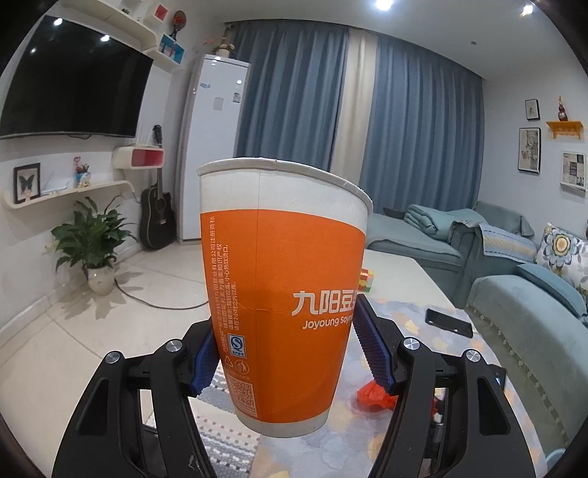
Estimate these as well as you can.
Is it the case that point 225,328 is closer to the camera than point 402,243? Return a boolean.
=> True
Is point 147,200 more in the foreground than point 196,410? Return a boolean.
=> False
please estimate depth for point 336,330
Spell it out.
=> Four inches.
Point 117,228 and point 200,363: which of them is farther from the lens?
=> Point 117,228.
